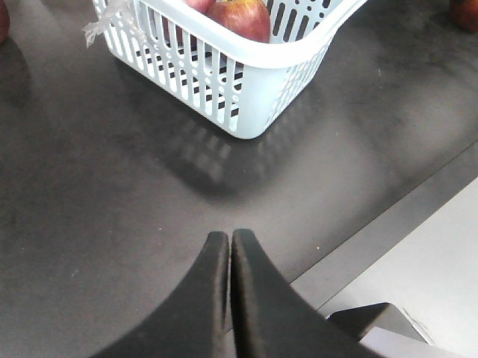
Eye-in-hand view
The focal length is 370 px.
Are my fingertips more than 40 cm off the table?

no

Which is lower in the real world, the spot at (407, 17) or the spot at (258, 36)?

the spot at (407, 17)

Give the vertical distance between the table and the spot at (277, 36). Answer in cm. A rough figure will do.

2 cm

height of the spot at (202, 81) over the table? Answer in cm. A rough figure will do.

7 cm

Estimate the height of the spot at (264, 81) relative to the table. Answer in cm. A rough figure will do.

11 cm

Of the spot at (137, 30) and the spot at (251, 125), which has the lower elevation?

the spot at (251, 125)

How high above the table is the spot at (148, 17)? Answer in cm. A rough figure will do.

12 cm

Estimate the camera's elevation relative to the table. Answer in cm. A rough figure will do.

33 cm

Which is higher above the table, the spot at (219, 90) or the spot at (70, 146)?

the spot at (219, 90)

